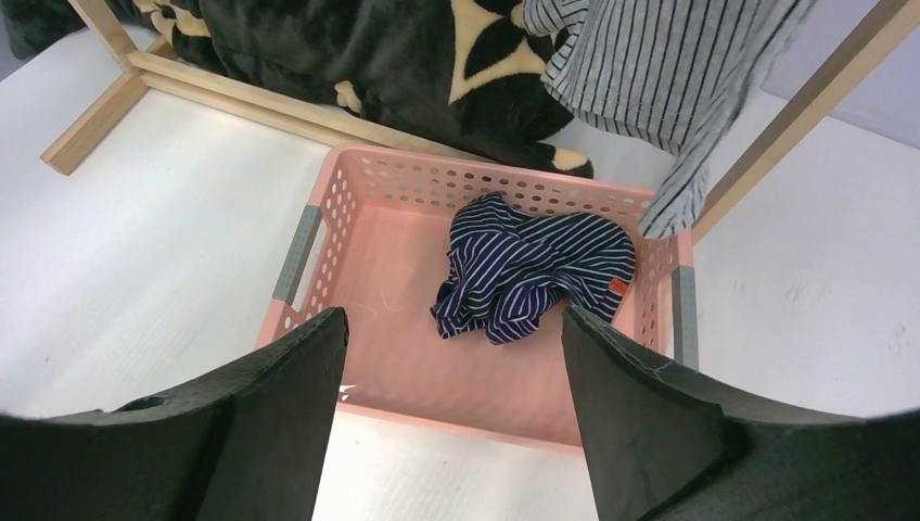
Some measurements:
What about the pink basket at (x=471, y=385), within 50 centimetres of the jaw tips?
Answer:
yes
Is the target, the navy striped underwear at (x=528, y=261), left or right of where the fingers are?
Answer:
Should be right.
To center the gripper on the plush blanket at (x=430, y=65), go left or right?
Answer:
I'm going with left.
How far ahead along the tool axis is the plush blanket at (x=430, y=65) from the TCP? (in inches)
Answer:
10.6 inches or so.
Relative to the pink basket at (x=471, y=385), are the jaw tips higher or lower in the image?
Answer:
In the image, the jaw tips appear higher than the pink basket at (x=471, y=385).
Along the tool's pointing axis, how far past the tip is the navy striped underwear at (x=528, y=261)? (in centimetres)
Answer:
That'd be 14.7 centimetres.
